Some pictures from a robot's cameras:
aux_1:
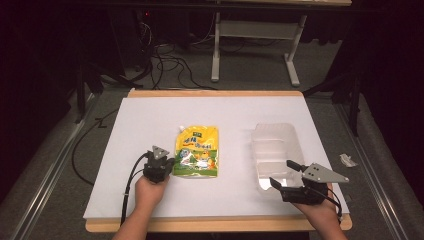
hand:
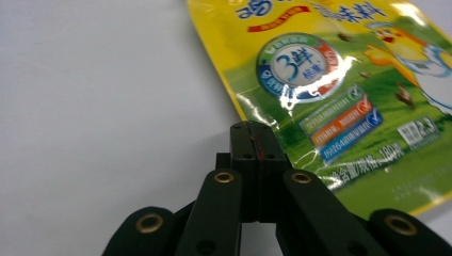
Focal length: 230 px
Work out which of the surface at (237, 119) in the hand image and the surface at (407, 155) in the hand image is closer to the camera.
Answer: surface at (407, 155) in the hand image
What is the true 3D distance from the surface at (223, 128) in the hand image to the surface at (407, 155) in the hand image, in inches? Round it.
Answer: 3
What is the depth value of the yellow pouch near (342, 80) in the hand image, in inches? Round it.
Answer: 4
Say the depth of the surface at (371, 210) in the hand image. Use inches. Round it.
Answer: 3
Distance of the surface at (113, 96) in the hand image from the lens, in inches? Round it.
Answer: 5
